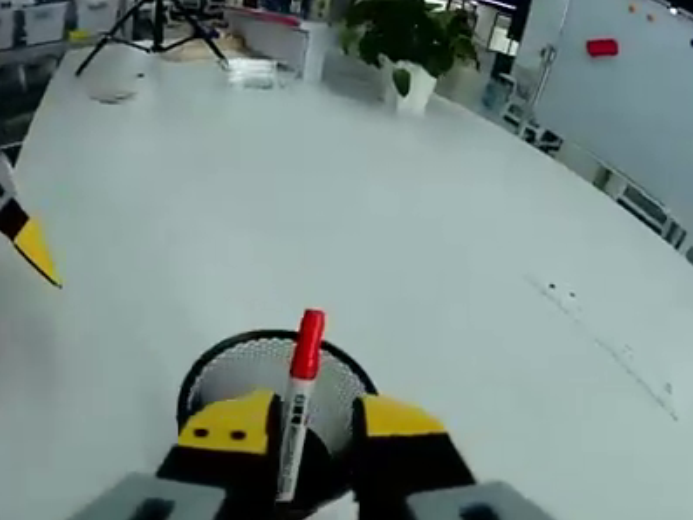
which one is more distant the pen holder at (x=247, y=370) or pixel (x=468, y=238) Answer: pixel (x=468, y=238)
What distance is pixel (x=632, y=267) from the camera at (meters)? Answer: 0.512m
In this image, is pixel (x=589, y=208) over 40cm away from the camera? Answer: yes
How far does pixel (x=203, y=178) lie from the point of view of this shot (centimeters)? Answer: 44.2cm
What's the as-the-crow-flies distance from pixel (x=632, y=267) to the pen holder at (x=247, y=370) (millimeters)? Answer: 658mm
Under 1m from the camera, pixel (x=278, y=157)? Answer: yes
